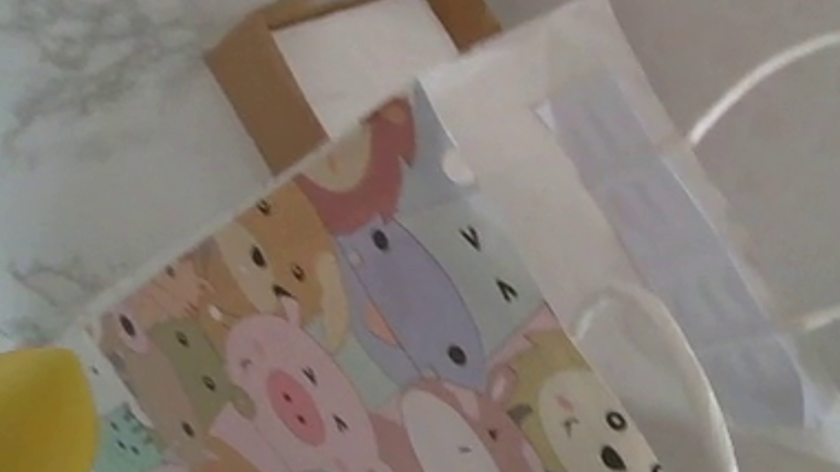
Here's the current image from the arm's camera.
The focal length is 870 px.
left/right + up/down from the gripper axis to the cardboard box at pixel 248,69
158 mm left / 136 mm down.
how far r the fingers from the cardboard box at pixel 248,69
426 mm.
